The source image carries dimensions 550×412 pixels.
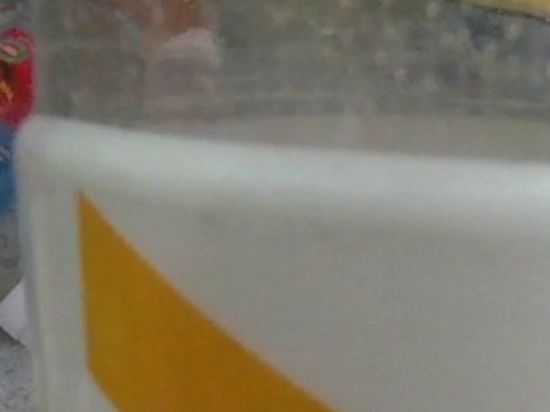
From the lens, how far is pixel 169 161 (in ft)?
0.169

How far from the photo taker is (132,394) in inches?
2.05

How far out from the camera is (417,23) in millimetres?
51

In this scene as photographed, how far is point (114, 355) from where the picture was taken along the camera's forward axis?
0.174 feet

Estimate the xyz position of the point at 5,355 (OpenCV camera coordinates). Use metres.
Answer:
(-0.103, 0.058, 0.324)

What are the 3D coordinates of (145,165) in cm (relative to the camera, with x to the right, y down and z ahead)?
(-0.8, -0.2, 5.2)

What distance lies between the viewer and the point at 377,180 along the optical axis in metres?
0.047

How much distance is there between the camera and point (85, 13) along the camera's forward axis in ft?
0.200

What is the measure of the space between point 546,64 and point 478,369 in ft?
0.064

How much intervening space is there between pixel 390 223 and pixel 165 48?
2.1 centimetres

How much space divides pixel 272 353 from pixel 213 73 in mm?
20

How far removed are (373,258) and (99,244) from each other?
0.059 feet

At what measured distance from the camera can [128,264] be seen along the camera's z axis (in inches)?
2.04

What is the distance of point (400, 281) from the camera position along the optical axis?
0.151ft

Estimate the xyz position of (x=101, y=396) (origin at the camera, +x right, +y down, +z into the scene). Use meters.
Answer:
(-0.011, 0.012, 0.054)

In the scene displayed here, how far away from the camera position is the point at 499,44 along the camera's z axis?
5.0 cm
